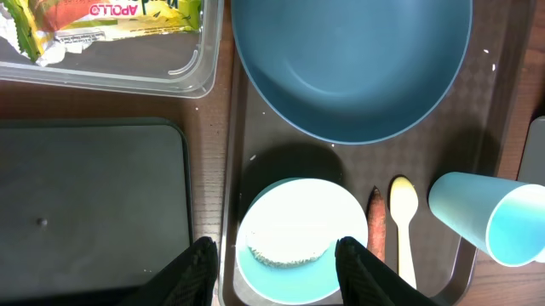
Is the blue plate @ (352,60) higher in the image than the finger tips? yes
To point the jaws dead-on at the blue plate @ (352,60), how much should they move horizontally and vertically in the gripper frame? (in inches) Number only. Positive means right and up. [3.0, 1.4]
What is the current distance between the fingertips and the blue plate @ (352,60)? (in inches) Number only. 8.9
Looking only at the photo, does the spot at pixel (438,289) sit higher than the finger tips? no
